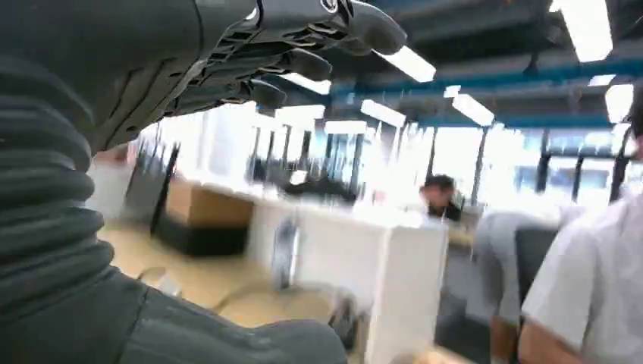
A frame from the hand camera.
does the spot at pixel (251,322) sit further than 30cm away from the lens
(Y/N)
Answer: Y
